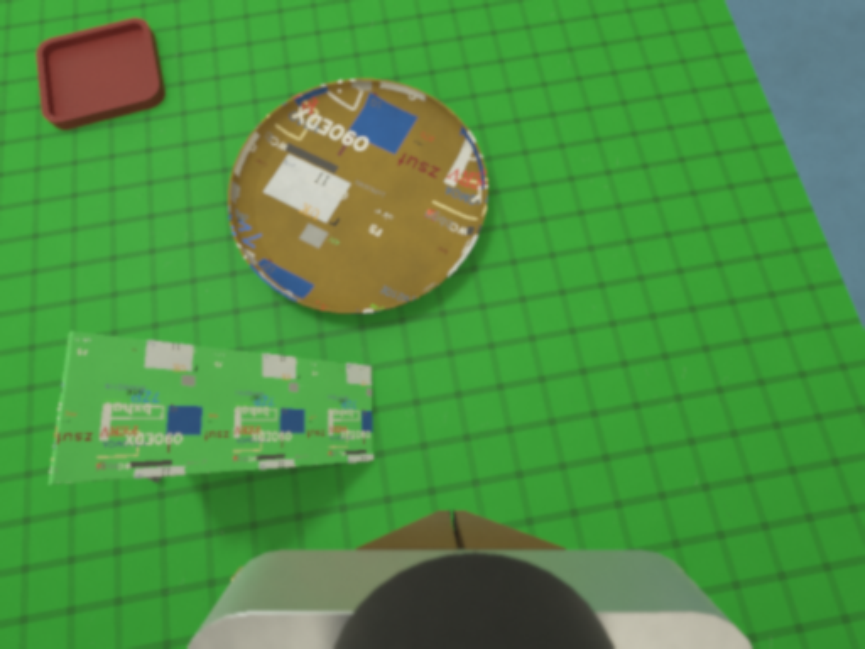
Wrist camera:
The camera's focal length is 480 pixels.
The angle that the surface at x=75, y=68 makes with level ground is 0°.
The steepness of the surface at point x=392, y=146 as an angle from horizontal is 0°.
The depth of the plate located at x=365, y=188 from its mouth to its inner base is 0.013 metres.
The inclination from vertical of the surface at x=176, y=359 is 41°.
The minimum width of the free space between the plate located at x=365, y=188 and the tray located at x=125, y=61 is 0.099 metres.
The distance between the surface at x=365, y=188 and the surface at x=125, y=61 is 0.248 metres.
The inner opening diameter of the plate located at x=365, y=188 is 0.195 metres.
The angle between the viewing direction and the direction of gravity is 15°.
